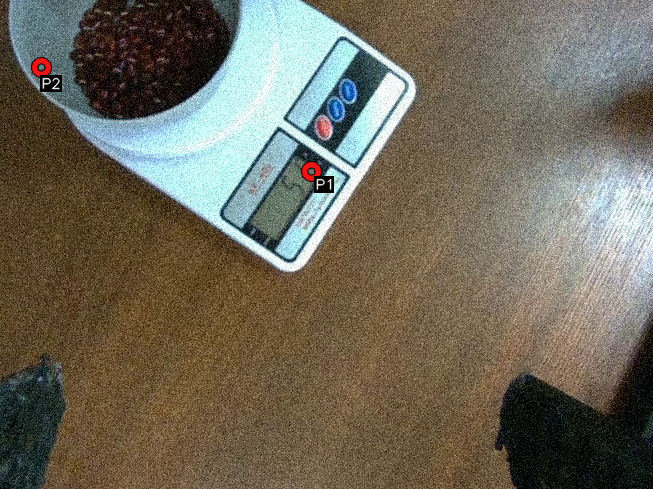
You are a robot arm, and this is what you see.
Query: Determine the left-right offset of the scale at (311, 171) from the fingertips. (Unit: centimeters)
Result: Right 1.4cm.
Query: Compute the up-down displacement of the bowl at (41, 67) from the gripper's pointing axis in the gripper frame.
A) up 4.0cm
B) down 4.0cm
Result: A)
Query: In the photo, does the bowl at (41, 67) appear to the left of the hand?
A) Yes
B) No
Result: A)
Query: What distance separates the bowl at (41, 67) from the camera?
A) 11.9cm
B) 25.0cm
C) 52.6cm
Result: B)
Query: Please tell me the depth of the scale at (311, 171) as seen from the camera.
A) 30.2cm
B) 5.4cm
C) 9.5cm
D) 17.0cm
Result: A)
